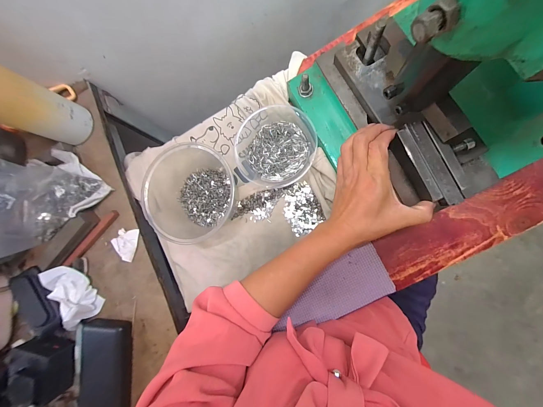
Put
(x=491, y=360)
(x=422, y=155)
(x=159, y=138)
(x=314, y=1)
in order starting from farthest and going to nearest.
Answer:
1. (x=491, y=360)
2. (x=159, y=138)
3. (x=314, y=1)
4. (x=422, y=155)

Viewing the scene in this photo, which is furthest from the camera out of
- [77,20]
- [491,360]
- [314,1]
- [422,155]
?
[491,360]

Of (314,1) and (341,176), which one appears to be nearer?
(341,176)

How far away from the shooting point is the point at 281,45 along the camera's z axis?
526mm

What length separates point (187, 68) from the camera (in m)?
0.479

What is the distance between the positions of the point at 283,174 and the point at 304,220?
7.9 cm

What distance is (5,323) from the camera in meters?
0.387

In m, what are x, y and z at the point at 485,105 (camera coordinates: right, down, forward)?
(0.262, -0.120, 0.284)

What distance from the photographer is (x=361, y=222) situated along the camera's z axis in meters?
0.257

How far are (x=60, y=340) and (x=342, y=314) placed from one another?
1.511ft

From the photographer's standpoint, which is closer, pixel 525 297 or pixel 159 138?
pixel 159 138

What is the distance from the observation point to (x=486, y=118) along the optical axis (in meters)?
0.285

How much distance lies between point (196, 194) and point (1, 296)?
35.0 cm

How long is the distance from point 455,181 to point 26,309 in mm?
672

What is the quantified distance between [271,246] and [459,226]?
281mm

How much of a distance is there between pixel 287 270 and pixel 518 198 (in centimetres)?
35.2

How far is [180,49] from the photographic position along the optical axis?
43.7 cm

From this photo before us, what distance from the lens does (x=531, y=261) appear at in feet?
3.162

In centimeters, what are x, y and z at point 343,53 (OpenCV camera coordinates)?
(9.3, -19.2, 29.6)

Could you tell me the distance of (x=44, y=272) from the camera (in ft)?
1.165

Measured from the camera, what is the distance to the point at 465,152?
0.264 meters

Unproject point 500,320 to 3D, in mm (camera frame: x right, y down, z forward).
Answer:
(950, 486, 960)

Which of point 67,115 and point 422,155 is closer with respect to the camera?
point 422,155
